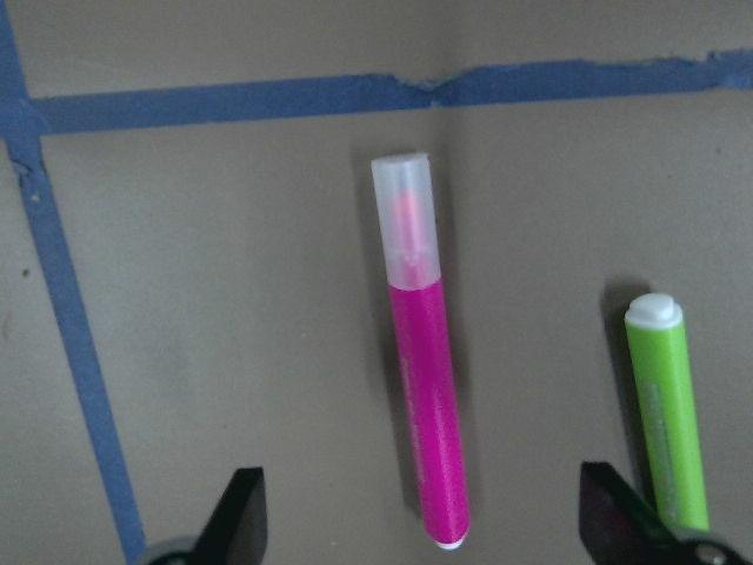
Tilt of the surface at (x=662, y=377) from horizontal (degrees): 24°
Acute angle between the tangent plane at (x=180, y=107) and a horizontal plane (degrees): 1°
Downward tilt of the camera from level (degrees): 69°
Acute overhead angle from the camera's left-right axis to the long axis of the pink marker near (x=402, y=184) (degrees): 81°
